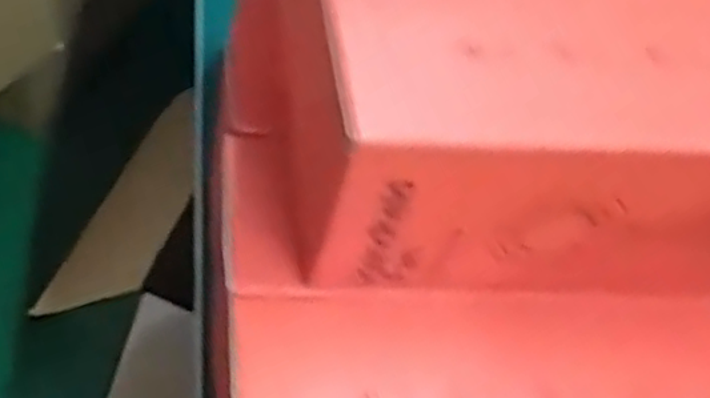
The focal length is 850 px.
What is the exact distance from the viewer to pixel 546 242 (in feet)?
0.97

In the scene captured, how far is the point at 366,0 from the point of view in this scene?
278 millimetres

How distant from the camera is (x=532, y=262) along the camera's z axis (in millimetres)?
304

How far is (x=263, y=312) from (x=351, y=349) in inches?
1.25

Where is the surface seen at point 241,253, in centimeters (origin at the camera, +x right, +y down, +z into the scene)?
(-4.1, 2.0, 30.9)

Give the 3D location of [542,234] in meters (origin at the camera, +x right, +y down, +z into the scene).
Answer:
(0.059, 0.011, 0.291)

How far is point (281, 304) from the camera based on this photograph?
11.70 inches

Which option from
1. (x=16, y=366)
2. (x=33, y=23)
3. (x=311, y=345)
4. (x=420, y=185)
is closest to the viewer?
(x=420, y=185)

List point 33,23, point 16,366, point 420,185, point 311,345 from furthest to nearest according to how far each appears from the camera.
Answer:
point 16,366
point 33,23
point 311,345
point 420,185

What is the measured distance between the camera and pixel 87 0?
1365 mm

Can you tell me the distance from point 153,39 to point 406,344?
1253 millimetres

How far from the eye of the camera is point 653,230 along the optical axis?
0.981 ft

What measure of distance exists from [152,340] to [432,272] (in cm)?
52.5

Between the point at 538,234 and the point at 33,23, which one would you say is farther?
the point at 33,23

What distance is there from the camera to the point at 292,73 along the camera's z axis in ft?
1.15

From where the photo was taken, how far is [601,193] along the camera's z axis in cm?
27.5

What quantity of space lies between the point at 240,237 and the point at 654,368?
0.477 ft

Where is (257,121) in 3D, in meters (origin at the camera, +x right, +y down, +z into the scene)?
(-0.040, -0.032, 0.347)

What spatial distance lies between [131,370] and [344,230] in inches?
22.19

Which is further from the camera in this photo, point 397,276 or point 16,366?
point 16,366

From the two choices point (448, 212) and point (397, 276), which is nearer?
point (448, 212)

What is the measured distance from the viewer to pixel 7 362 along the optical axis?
108.6cm
